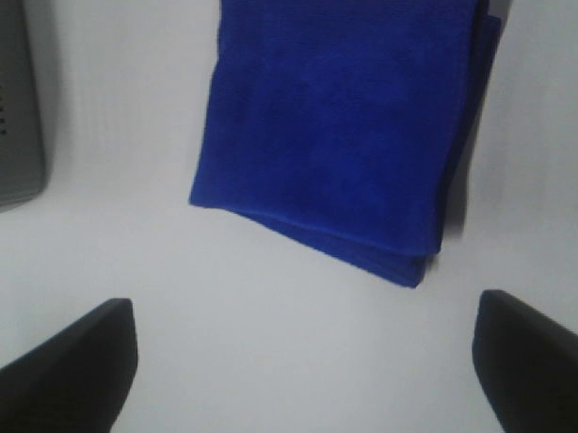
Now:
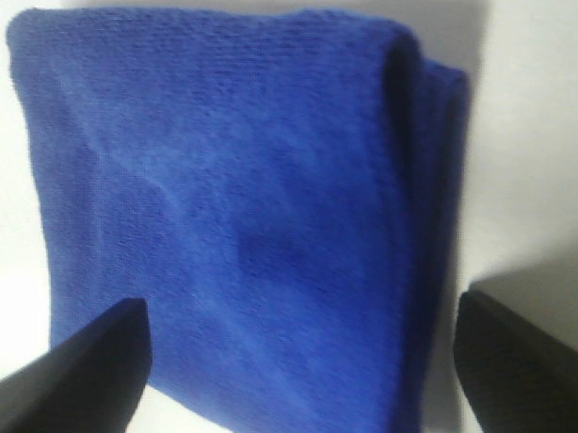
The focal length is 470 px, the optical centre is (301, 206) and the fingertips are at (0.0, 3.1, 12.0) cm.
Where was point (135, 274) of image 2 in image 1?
[273, 139]
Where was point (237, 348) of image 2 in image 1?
[339, 180]
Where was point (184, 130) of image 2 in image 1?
[348, 40]
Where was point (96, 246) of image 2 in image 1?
[248, 123]
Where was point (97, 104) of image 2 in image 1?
[286, 30]
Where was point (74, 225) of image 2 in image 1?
[235, 110]
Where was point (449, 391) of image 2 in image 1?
[461, 200]
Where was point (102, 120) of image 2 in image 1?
[285, 40]
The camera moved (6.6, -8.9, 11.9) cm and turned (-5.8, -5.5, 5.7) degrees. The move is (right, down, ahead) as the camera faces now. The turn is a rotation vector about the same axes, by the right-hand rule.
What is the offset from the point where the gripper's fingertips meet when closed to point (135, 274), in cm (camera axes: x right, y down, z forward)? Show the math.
Match in image 1: (273, 139)
Lens distortion: small
Corrected for the turn = (273, 139) rotated by (5.8, 5.5, -5.7) degrees = (309, 91)
Disparity in y = 91 - 274 = -183 px
Pixels from centre = 91 - 206 = -115 px
Depth = (focal length × move down - pixels from centre × move ahead) / disparity = (470 × (-8.9) - (-115) × 11.9) / (-183) = (-4183 - (-1368.5)) / (-183) = -2814.5 / (-183) = 15.4 cm
Right of the camera = (x - centre x) × depth / focal length = (135 - 301) × 15.4 / 470 = -5.4 cm
Down from the camera = (y - centre y) × depth / focal length = (274 - 206) × 15.4 / 470 = 2.2 cm
From the fingertips = (right, down, depth) - fingertips = (-5.4, 2.2, 15.4) - (0.0, 3.1, 12.0) = (-5.4, -0.9, 3.4) cm
If I closed now, would that point be between the fingertips? no
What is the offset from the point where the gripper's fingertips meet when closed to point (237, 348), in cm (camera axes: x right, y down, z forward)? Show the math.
Match in image 1: (339, 180)
Lens distortion: small
Corrected for the turn = (339, 180) rotated by (5.8, 5.5, -5.7) degrees = (380, 125)
Disparity in y = 125 - 348 = -223 px
Pixels from centre = 125 - 206 = -81 px
Depth = (focal length × move down - pixels from centre × move ahead) / disparity = (470 × (-8.9) - (-81) × 11.9) / (-223) = (-4183 - (-963.9)) / (-223) = -3219.1 / (-223) = 14.4 cm
Right of the camera = (x - centre x) × depth / focal length = (237 - 301) × 14.4 / 470 = -2.0 cm
Down from the camera = (y - centre y) × depth / focal length = (348 - 206) × 14.4 / 470 = 4.4 cm
From the fingertips = (right, down, depth) - fingertips = (-2.0, 4.4, 14.4) - (0.0, 3.1, 12.0) = (-2.0, 1.3, 2.4) cm
If I closed now, would that point be between the fingertips? no
